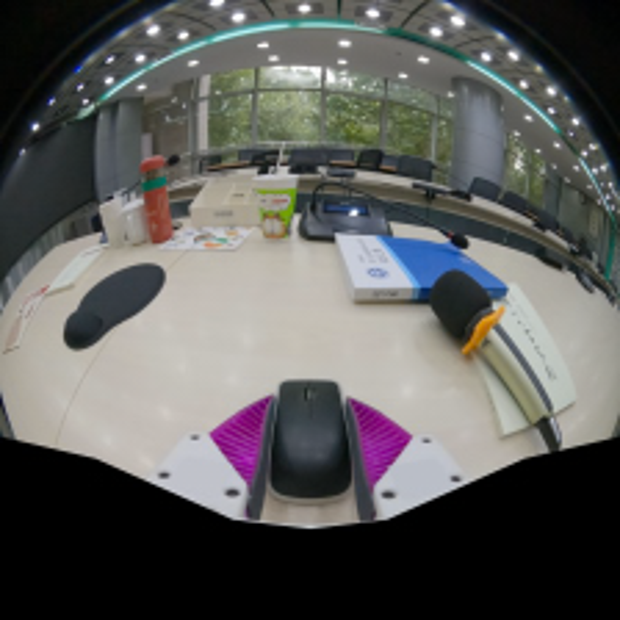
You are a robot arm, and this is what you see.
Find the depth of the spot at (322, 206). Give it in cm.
approximately 53.0 centimetres
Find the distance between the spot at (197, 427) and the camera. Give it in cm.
approximately 17.3 centimetres
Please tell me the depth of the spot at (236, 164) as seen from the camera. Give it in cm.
approximately 291.2 centimetres
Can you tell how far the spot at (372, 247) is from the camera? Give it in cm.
approximately 41.7 centimetres
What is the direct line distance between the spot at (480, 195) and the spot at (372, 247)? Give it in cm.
approximately 332.1 centimetres
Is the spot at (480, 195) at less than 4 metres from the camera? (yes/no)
yes
